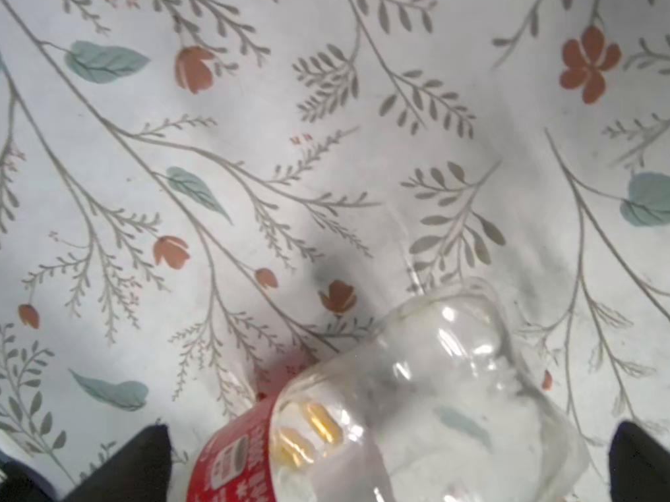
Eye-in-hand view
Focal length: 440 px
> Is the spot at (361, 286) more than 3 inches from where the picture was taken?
Yes
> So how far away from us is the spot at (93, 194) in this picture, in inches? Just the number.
6.0
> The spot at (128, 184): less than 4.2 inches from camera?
No
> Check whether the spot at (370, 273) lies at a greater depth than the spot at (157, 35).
Yes
